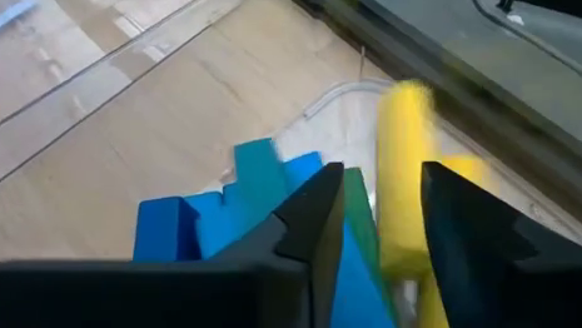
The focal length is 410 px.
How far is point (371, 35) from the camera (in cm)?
20.7
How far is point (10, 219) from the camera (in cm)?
17.6
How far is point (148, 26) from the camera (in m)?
0.230
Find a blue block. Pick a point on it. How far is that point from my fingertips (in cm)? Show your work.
Where the fingertips would meet: pixel (384, 175), depth ≈ 10.9 cm
Blue block: pixel (168, 215), depth ≈ 13.3 cm
Forward = object depth - fingertip depth = 13.3 - 10.9 = 2.4 cm
Right of the fingertips ≈ -6.9 cm
Down from the fingertips ≈ 1.8 cm
Total distance = √(forward² + right² + down²) = √(2.4² + (-6.9)² + 1.8²) = 7.5 cm
